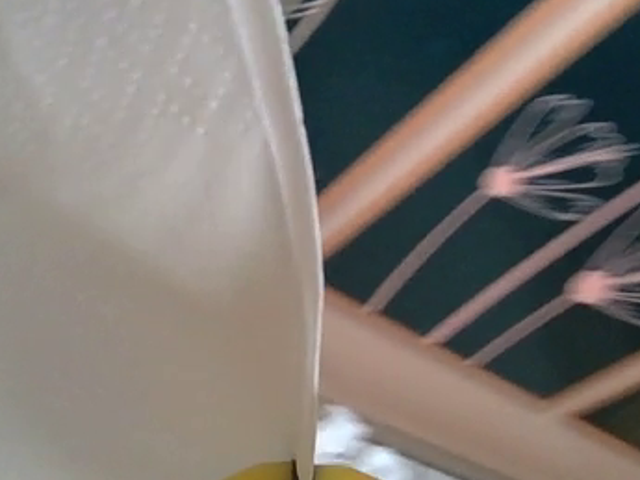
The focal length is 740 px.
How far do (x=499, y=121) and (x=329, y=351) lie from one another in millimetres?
273

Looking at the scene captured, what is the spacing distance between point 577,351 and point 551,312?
0.067 meters

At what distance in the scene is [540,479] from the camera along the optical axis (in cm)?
84.1

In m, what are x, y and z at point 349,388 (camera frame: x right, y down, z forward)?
(0.028, 0.140, 0.697)

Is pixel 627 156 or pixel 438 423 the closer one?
pixel 627 156

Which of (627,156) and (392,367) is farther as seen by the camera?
(392,367)

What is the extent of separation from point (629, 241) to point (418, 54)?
0.790 feet

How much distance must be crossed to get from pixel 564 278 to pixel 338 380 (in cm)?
22.7

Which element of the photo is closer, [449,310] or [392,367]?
[449,310]

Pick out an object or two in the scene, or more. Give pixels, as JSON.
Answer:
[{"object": "napkin", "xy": [21, 197]}]

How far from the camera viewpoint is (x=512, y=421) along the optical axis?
0.750 m

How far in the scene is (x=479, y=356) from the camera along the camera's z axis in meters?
0.668

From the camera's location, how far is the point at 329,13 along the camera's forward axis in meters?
0.418

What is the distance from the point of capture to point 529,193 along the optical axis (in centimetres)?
52.3

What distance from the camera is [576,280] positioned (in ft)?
1.943

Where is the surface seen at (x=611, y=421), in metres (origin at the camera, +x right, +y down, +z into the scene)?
(0.296, 0.185, 0.755)

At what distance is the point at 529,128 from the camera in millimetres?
482

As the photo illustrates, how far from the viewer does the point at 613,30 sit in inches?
16.91
